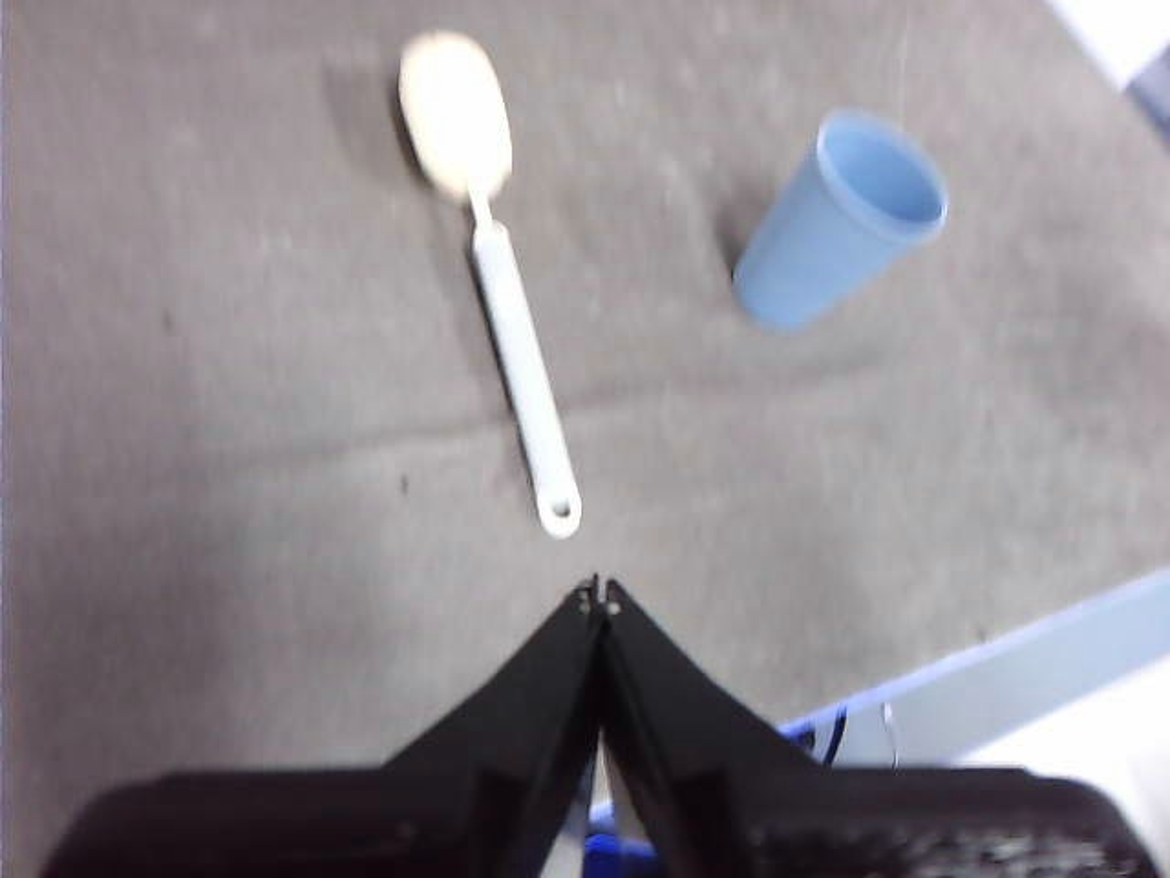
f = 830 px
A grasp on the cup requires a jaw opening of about 2.8 in.
